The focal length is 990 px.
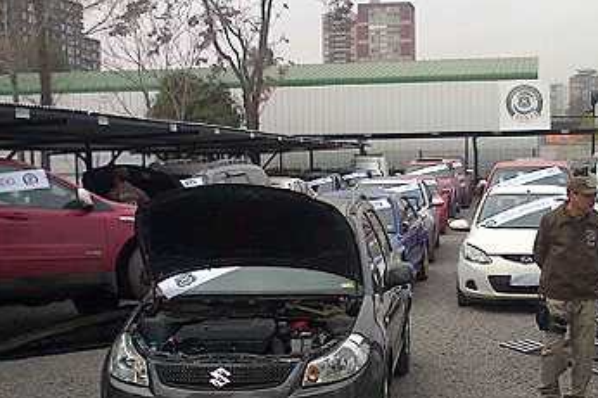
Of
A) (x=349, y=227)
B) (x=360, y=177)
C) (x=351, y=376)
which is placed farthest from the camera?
(x=360, y=177)

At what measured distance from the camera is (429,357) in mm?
9222

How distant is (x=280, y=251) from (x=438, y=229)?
519 inches

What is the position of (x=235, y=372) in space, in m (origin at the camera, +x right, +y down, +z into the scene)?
(-0.36, 0.98, 5.58)

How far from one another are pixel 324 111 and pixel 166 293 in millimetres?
46316

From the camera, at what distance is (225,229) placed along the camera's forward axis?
710 cm

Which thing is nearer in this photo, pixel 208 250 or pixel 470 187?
pixel 208 250

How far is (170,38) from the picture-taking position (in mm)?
37355

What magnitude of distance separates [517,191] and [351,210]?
687cm

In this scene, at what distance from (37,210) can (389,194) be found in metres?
5.55

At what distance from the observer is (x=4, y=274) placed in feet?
33.9

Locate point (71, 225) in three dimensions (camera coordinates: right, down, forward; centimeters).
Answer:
(-247, 30, 1090)

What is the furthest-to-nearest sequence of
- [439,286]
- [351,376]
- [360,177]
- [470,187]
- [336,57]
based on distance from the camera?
[336,57]
[470,187]
[360,177]
[439,286]
[351,376]

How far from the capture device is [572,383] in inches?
271

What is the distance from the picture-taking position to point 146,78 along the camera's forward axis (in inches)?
1752

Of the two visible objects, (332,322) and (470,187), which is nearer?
(332,322)

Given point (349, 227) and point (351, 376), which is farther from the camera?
point (349, 227)

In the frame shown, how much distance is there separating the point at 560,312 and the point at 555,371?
42cm

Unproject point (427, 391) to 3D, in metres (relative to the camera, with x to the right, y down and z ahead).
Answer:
(1.04, 1.55, 7.88)

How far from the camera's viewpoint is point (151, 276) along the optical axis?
7247mm

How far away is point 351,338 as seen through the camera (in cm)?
589

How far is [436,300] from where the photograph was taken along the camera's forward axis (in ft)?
42.5

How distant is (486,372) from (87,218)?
16.0ft
